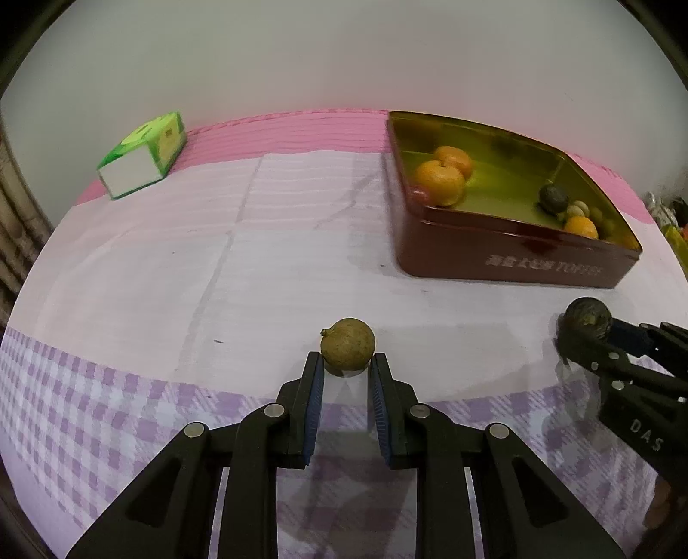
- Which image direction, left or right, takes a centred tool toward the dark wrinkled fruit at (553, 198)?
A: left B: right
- B
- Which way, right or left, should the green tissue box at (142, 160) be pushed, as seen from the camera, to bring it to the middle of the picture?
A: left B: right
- B
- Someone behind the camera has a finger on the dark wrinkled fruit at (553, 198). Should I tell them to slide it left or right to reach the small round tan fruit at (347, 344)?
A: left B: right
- A
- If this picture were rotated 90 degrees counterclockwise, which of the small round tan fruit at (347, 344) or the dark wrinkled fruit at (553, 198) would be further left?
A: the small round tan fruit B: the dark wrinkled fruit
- B
